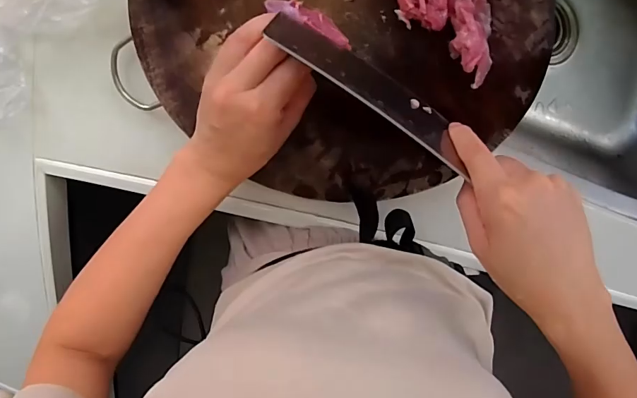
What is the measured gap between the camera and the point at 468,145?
0.261 metres

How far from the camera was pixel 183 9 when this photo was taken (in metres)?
0.304

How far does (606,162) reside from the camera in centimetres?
53.0

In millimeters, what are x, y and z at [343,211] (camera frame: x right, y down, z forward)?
(23, 11, 409)

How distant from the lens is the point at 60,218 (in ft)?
1.455

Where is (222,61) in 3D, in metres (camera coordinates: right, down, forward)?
(-0.061, -0.092, 0.273)

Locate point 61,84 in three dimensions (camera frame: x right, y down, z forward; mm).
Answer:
(-250, -120, 367)

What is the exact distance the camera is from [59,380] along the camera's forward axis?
258mm

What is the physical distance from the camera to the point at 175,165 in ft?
1.039

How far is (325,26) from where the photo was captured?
0.291m

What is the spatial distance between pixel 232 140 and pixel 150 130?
0.145 m

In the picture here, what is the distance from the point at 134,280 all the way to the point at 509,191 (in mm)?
267

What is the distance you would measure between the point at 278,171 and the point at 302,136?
36 mm

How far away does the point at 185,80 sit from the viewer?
0.327 meters

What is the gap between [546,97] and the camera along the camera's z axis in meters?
0.563
